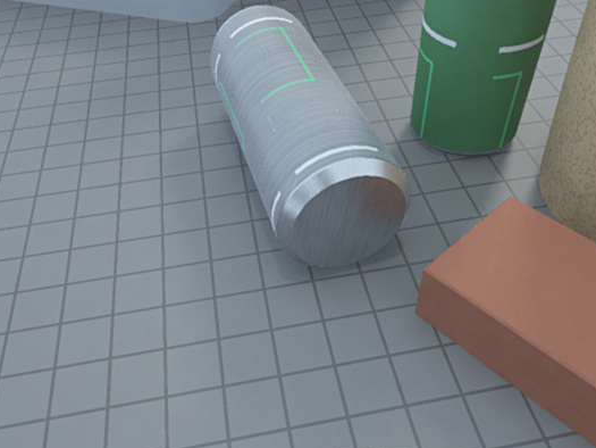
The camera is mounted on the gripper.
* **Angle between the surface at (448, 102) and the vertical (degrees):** 0
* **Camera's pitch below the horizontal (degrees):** 45
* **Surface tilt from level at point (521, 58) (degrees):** 90
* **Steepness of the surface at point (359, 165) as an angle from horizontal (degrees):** 45
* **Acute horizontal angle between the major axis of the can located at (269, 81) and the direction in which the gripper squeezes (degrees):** 73
